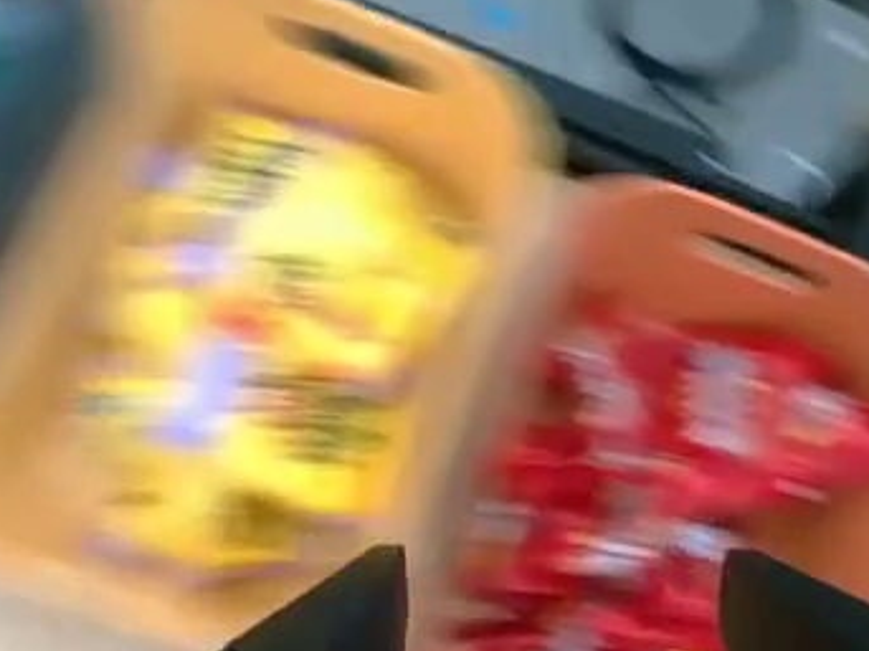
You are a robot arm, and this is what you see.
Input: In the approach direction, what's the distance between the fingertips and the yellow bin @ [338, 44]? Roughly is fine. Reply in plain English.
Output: The yellow bin @ [338, 44] is 221 millimetres ahead.
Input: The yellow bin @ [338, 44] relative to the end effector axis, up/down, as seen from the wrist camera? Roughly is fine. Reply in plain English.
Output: Move 81 millimetres up.
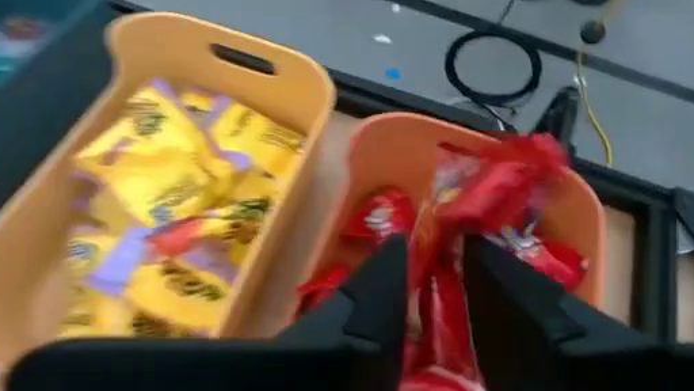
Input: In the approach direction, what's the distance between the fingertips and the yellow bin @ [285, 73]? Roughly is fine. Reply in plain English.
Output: The yellow bin @ [285, 73] is 180 millimetres ahead.
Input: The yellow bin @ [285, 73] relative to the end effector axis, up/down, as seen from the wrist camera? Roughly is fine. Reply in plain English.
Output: Move 16 millimetres up.
